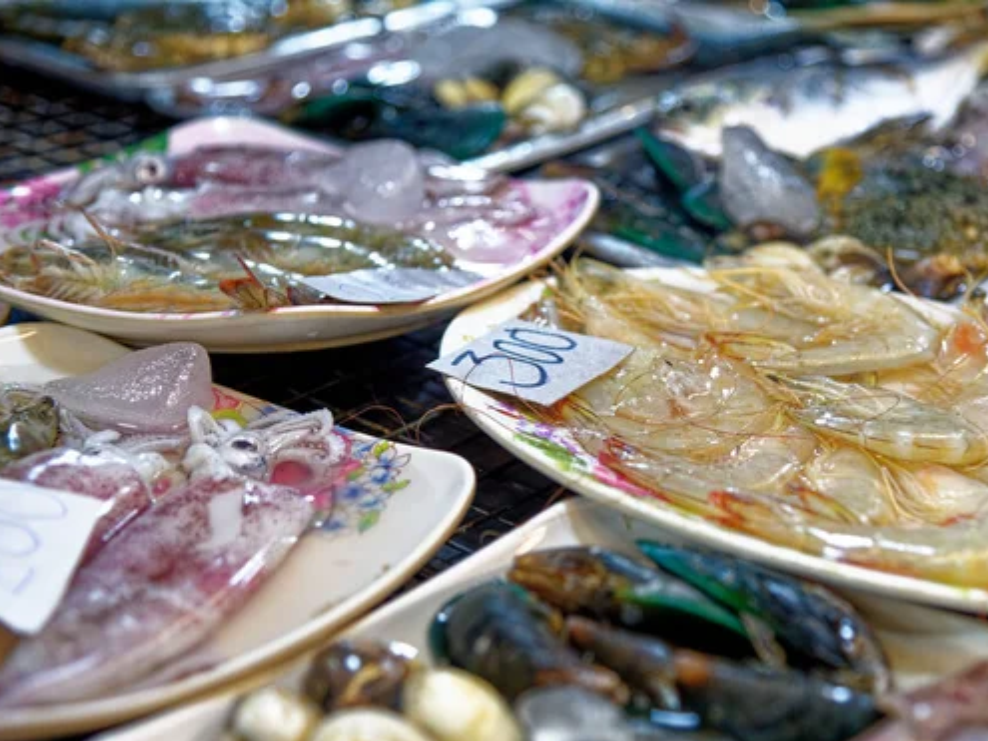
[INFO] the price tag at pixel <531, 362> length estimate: 7.1cm
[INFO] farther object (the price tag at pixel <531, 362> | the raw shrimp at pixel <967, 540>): The price tag
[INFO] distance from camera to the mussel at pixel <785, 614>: 56.5cm
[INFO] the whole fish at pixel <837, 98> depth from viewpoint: 108.2cm
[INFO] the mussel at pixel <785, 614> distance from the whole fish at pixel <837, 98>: 57.2cm
